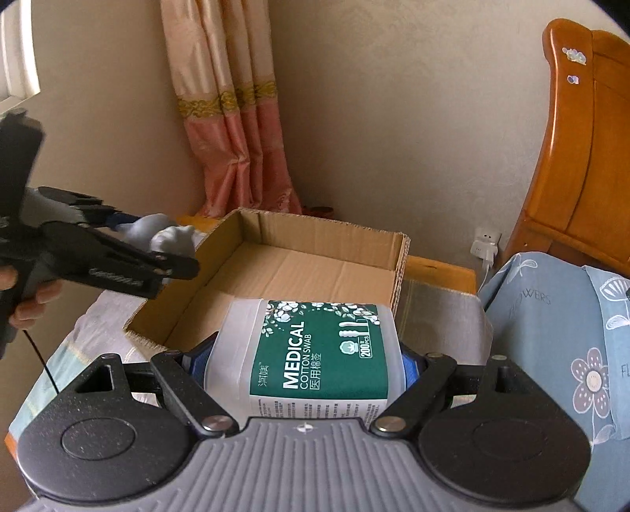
depth of the spot at 523,169 relative to the spot at 61,262, how much more
Report lengths in cm. Answer: 51cm
How far is the cotton swab tub at 315,355 from where the picture was taken, in cm? Answer: 10cm
Does the gap between the lens and the spot at 155,220 exceed 9cm? Reply YES or NO. Answer: YES
Please estimate how far the spot at 416,47 lies from the cotton swab tub at 315,355. Report lengths in cm. Answer: 82cm
